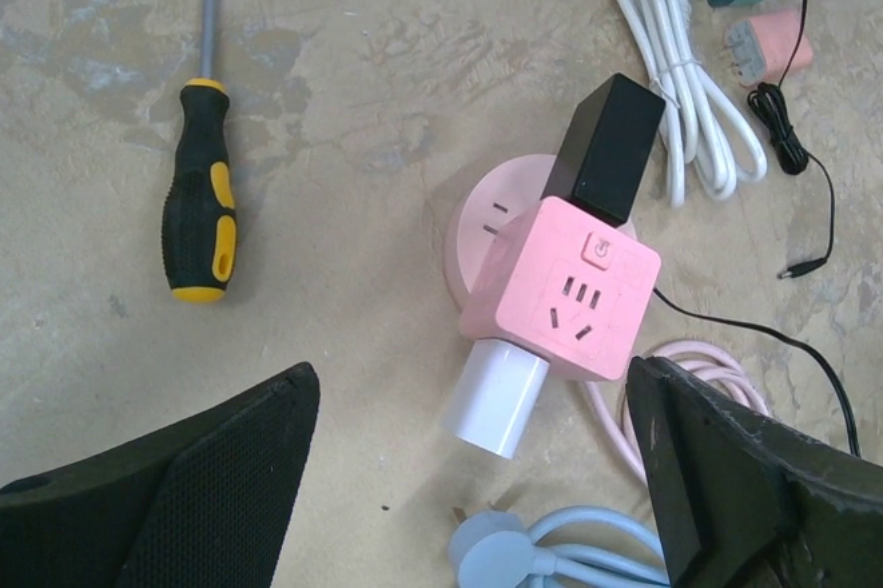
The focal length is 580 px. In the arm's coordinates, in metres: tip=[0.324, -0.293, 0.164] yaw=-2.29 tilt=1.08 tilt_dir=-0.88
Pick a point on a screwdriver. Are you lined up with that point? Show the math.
Screwdriver: pixel (199, 226)
Where the gripper would land if it went straight down: (409, 380)
Offset right in the picture ~ -0.094 m
Offset up in the picture ~ 0.061 m
Picture right, in the arm's axes = (cos(yaw), sin(yaw)) = (cos(-2.29), sin(-2.29)) = (-0.659, -0.752)
Picture up, in the arm's axes = (-sin(yaw), cos(yaw)) = (0.752, -0.659)
Move = offset right * picture right + offset up * picture up = -0.094 * (-0.659, -0.752) + 0.061 * (0.752, -0.659) = (0.108, 0.030) m
New position = tip + move = (0.324, -0.293) + (0.108, 0.030) = (0.432, -0.263) m
Length of the move = sqrt(0.108**2 + 0.030**2) = 0.112 m
Lined up (within 0.02 m)? 0.112 >= 0.02, so no
